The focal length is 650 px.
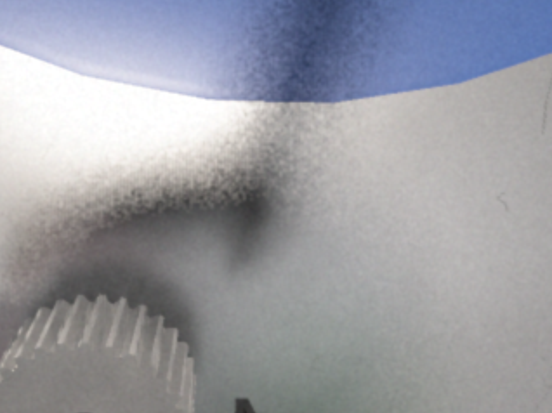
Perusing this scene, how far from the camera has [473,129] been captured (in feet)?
0.481

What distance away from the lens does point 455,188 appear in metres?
0.152

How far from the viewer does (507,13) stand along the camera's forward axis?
0.393ft

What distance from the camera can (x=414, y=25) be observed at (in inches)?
4.74

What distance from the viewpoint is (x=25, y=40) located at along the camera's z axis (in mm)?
116

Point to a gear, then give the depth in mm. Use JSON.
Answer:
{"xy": [99, 379], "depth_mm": 145}

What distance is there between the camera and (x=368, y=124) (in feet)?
0.475

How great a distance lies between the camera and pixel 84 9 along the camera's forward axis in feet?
0.381
